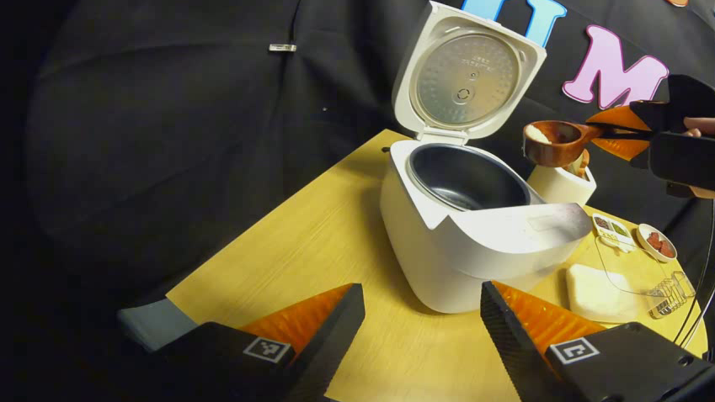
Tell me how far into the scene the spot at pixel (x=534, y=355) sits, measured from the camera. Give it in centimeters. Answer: ~6.7 centimeters
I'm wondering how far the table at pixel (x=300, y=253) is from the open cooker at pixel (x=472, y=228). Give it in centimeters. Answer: ~26.7 centimeters
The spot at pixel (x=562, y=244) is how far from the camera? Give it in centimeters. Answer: ~22.1 centimeters
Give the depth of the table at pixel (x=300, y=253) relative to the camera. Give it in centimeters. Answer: ~40.3 centimeters
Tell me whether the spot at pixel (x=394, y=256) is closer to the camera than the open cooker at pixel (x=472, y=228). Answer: no
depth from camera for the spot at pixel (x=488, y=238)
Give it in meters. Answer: ~0.223 meters
